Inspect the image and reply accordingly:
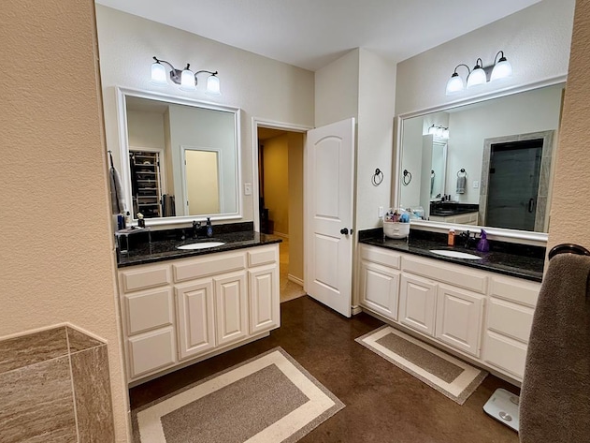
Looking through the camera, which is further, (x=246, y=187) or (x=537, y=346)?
(x=246, y=187)

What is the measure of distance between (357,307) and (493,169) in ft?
5.92

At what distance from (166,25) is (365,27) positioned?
1.62 metres

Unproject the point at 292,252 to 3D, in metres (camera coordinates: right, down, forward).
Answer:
(-0.04, 0.44, 3.79)

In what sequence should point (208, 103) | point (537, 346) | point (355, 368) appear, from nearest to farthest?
point (537, 346) < point (355, 368) < point (208, 103)

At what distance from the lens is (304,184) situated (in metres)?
3.24

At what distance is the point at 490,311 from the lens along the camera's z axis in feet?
6.08

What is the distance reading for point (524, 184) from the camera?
2137 millimetres

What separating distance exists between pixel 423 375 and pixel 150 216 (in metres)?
2.47

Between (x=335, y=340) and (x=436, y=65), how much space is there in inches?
107

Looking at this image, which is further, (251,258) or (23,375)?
(251,258)

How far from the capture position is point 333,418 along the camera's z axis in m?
1.59

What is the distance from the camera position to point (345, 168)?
104 inches

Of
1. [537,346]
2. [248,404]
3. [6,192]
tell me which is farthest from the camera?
[248,404]

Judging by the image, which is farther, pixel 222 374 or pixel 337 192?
pixel 337 192

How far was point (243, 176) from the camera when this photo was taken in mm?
2696

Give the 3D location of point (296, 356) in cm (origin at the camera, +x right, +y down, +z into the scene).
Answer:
(1, 109, 218)

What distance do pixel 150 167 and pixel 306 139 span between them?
1690mm

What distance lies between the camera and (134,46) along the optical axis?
2079 millimetres

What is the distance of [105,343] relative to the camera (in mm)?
623

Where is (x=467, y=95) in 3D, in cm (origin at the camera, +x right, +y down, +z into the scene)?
(149, -109, 233)

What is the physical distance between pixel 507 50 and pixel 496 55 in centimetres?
7

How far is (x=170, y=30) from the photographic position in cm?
220
